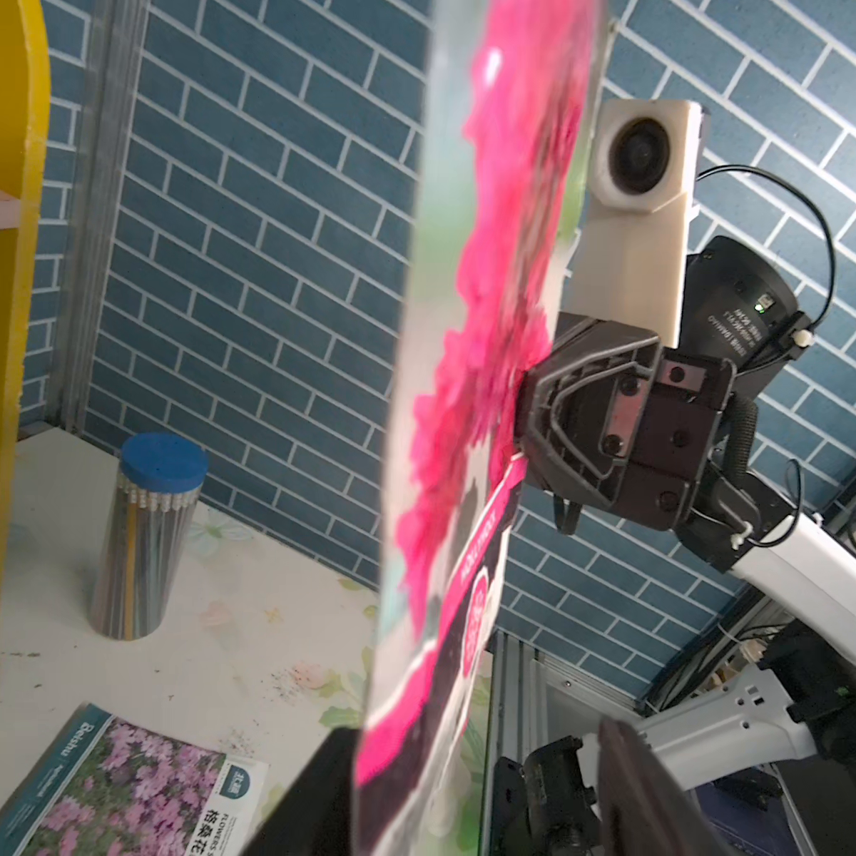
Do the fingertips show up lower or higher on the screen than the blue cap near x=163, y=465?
Lower
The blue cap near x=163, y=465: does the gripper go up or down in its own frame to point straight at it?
Down
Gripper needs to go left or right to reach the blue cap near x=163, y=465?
Left
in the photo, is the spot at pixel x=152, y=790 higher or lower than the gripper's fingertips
Lower
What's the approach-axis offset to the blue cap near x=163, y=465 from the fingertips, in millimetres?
311 millimetres
